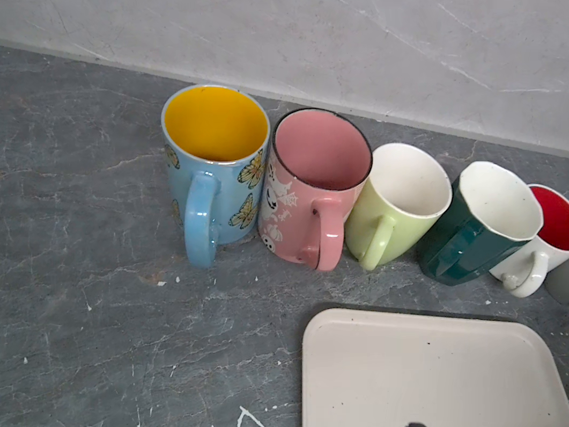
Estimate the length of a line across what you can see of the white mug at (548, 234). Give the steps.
Actual size ≈ 12.6 cm
Opposite edges: (520, 297), (565, 197)
Apparent size = √((565 − 520)² + (297 − 197)²) = 110 px
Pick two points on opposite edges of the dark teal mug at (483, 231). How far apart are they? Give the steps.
Actual size ≈ 6.7 cm
Opposite edges: (446, 210), (514, 250)
Apparent size = √((514 − 446)² + (250 − 210)²) = 79 px
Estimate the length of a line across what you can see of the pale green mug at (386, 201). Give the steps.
Actual size ≈ 6.8 cm
Opposite edges: (366, 182), (422, 235)
Apparent size = √((422 − 366)² + (235 − 182)²) = 77 px
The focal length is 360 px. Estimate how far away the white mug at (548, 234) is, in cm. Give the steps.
Distance = focal length × actual size ÷ apparent size = 360 × 12.6 ÷ 110 = 41.2 cm
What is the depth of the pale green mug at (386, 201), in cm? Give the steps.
Distance = focal length × actual size ÷ apparent size = 360 × 6.8 ÷ 77 = 31.8 cm
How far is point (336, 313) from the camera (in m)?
0.345
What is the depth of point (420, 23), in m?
0.458
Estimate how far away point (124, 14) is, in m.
0.435
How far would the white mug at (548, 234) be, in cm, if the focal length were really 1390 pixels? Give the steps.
Distance = focal length × actual size ÷ apparent size = 1390 × 12.6 ÷ 110 = 159.2 cm
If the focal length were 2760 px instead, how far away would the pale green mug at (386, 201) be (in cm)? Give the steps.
Distance = focal length × actual size ÷ apparent size = 2760 × 6.8 ÷ 77 = 243.7 cm
